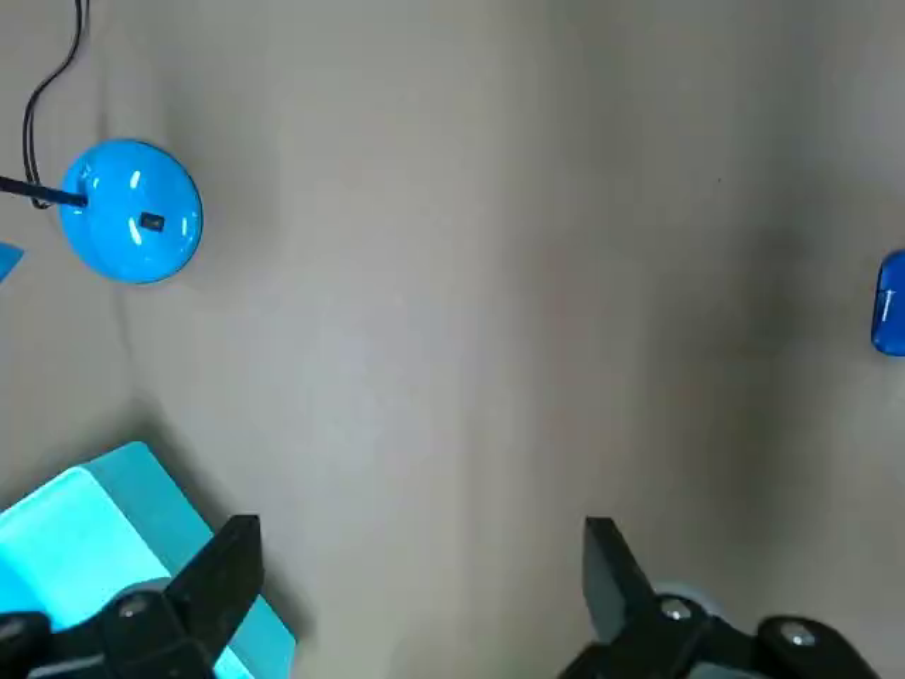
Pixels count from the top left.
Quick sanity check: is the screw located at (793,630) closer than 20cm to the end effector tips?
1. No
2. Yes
2. Yes

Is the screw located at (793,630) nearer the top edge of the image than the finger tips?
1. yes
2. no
2. no

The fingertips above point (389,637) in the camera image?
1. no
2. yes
2. yes

